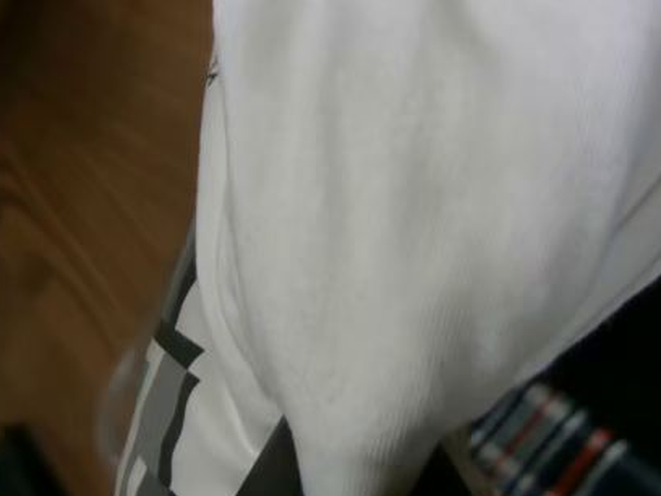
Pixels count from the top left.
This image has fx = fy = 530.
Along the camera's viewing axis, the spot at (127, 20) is 20.3 in out.
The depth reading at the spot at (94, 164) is 19.7 in.
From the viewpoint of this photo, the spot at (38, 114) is 22.7 in away.
